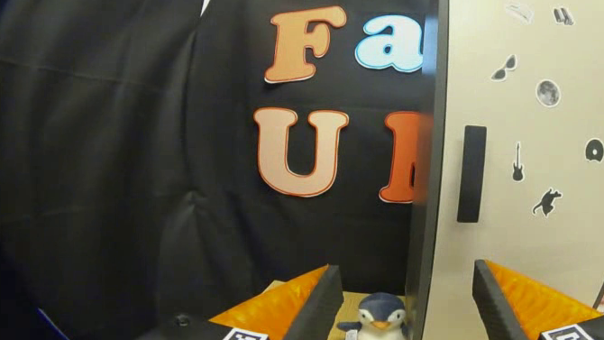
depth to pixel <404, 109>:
81.0 centimeters
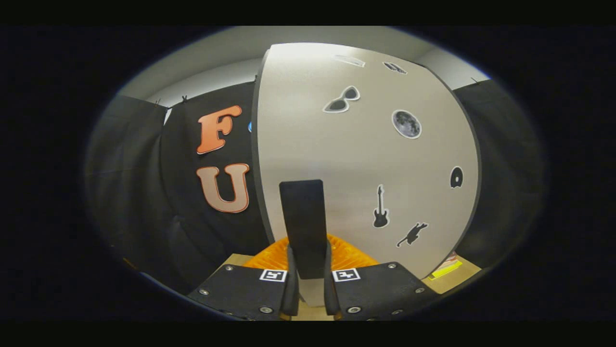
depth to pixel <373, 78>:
17.4 centimeters
